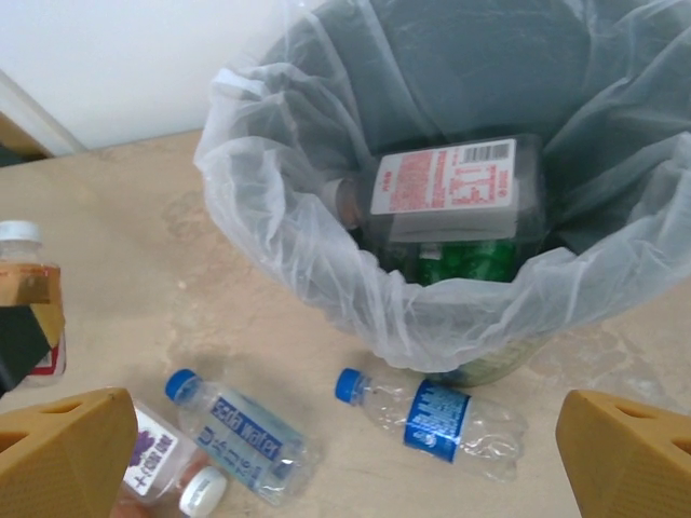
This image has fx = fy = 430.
How much distance lies between the red-and-white label at (x=454, y=189) and the spot at (x=52, y=313), point to point (centimetres)? Round it. Just the number.
31

How far away does the red-and-white label at (x=454, y=189) sit from the point where this was shot (centimetres)? Round it. Just the number.
27

quick q: the spot at (x=685, y=140) under 31 cm from the cam? (Y/N)
Y

